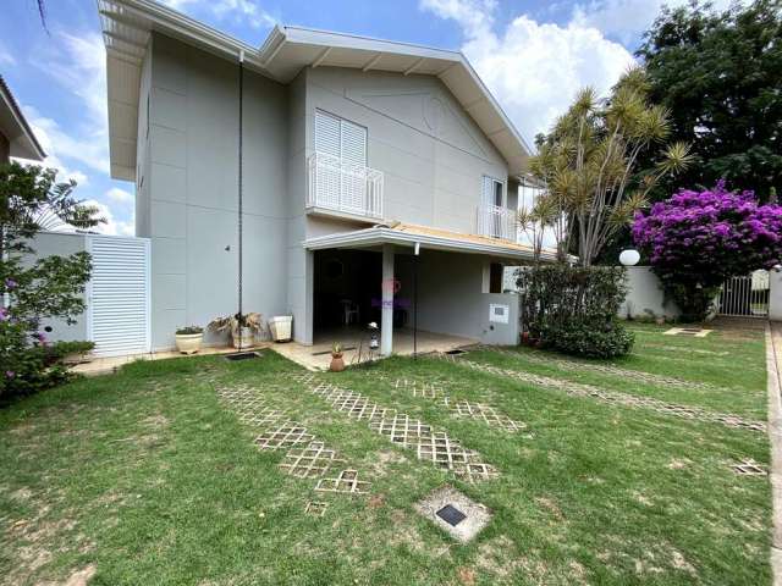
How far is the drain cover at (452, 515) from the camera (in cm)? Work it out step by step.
Edges: (440, 508), (461, 522)
Physical size ≈ 19.6 cm
Apparent size = √((461 - 440)² + (522 - 508)²) = 25 px
Focal length ≈ 330 px
Distance from the camera = focal length × physical size / apparent size = 330 × 19.6 / 25 = 258.7 cm
